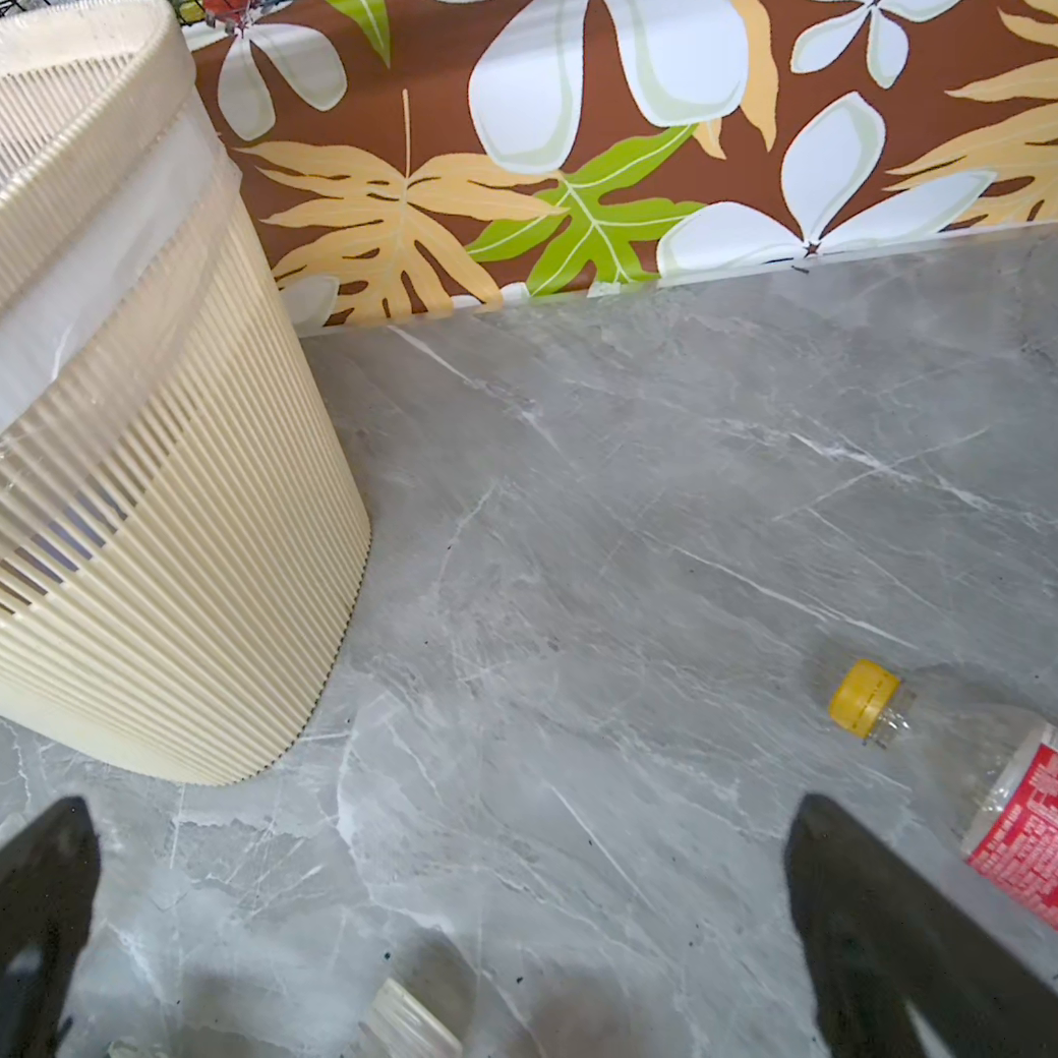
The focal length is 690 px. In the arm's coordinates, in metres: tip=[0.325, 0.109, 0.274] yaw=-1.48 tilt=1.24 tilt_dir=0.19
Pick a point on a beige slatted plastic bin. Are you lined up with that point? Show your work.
Beige slatted plastic bin: pixel (32, 491)
Where the gripper would land, going straight down: (605, 1039)
Offset right in the picture ~ -0.134 m
Offset up in the picture ~ 0.103 m
Picture right, in the arm's axes = (cos(yaw), sin(yaw)) = (cos(-1.48), sin(-1.48)) = (0.091, -0.996)
Picture up, in the arm's axes = (-sin(yaw), cos(yaw)) = (0.996, 0.091)
Move = offset right * picture right + offset up * picture up = -0.134 * (0.091, -0.996) + 0.103 * (0.996, 0.091) = (0.090, 0.143) m
New position = tip + move = (0.325, 0.109) + (0.090, 0.143) = (0.415, 0.252) m
Distance to move = sqrt(0.090**2 + 0.143**2) = 0.169 m
Lined up (within 0.02 m)? 0.169 >= 0.02, so no
